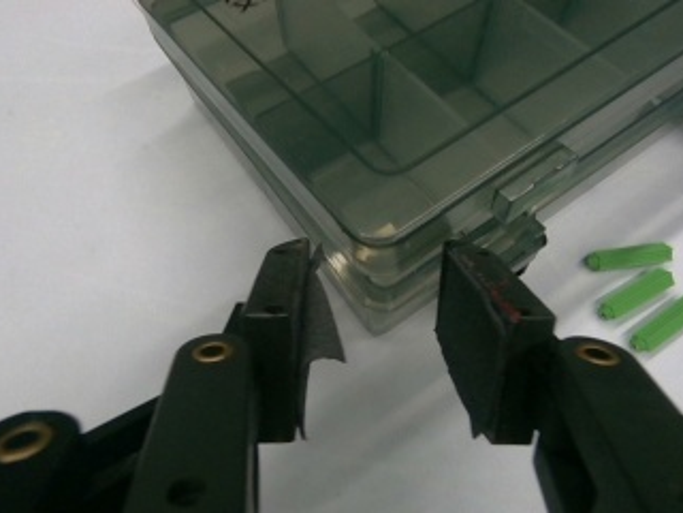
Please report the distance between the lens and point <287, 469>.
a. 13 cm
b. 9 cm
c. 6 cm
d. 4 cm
a. 13 cm
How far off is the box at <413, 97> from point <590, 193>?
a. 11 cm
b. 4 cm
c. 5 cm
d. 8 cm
d. 8 cm
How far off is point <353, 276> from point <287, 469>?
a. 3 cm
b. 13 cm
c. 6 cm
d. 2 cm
c. 6 cm
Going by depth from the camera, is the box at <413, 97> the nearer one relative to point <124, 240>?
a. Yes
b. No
a. Yes
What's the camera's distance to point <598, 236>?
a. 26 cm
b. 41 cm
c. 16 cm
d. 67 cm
c. 16 cm
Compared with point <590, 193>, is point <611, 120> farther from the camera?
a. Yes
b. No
b. No
